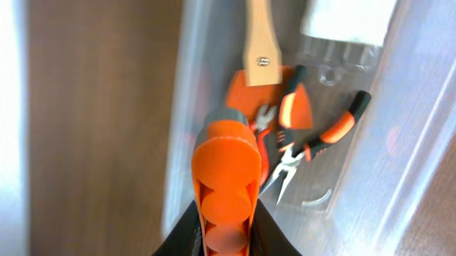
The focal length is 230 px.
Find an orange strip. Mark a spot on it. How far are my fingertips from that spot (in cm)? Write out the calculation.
Where the fingertips would meet: pixel (226, 210), depth ~ 9.5 cm
Orange strip: pixel (336, 132), depth ~ 24.7 cm
Ahead = object depth - fingertip depth = 24.7 - 9.5 = 15.2 cm
Right of the fingertips ~ 11.6 cm
Down from the fingertips ~ -2.9 cm
Distance = sqrt(ahead**2 + right**2 + down**2) = sqrt(15.2**2 + 11.6**2 + (-2.9)**2) = 19.3 cm
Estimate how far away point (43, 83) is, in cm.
31.2
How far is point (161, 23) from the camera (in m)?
0.263
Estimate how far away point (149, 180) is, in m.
0.319
